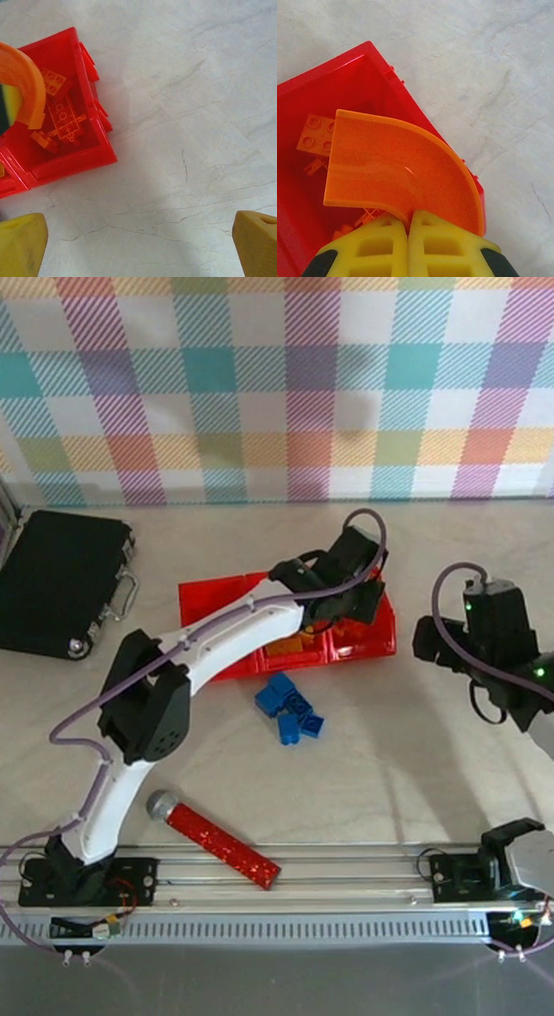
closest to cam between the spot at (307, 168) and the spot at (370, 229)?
The spot at (370, 229).
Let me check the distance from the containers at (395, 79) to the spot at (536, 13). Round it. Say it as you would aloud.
Twenty-seven centimetres.
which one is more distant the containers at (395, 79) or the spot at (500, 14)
The spot at (500, 14).
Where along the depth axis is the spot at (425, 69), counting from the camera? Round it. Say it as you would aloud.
Twenty-seven centimetres.
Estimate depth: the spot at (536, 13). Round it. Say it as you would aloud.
Thirty-two centimetres.
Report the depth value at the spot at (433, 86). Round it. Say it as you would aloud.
Twenty-six centimetres.
